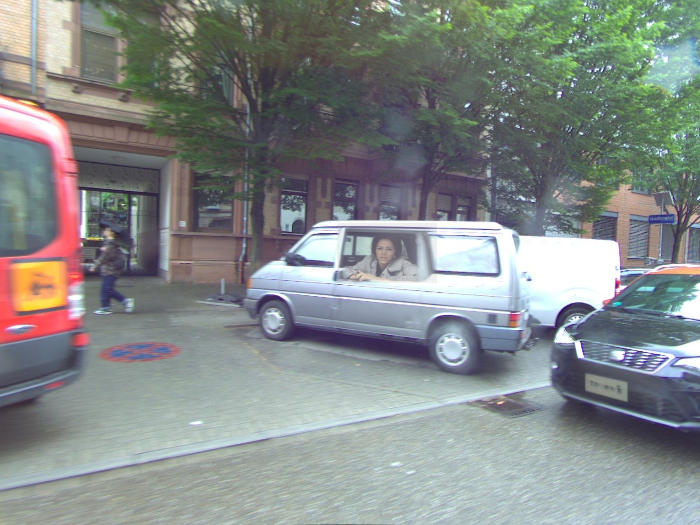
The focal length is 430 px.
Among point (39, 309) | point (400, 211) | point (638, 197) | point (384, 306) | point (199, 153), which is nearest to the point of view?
point (39, 309)

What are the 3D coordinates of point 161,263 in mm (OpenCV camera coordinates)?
(-6106, 39, 13915)

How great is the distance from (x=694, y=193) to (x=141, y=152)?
23096mm

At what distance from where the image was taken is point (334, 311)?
21.1ft

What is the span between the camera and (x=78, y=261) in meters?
3.44

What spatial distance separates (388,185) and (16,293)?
14.5 m

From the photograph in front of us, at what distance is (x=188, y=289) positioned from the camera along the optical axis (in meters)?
11.4

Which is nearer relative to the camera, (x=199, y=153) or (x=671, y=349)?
(x=671, y=349)

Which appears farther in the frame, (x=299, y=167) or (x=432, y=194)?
(x=432, y=194)

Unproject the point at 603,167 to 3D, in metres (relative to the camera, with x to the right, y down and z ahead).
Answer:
(9.23, -3.31, 15.79)

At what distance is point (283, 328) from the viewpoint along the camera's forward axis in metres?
6.90

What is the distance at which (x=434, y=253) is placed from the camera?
19.4ft

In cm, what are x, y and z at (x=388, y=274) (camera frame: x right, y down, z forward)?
(54, 17, 607)

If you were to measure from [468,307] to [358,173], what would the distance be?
10.9 meters

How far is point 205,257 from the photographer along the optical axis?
1321 cm

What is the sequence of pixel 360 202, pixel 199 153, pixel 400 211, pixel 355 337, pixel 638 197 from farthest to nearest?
1. pixel 638 197
2. pixel 400 211
3. pixel 360 202
4. pixel 199 153
5. pixel 355 337

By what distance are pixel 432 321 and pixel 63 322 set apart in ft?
14.2

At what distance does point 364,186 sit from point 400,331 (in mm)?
10582

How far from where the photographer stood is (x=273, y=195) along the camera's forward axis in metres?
14.1

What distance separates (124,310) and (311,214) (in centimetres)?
763

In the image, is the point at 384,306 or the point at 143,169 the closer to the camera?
the point at 384,306

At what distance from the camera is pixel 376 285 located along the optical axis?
20.1 ft

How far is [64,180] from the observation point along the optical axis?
336 centimetres
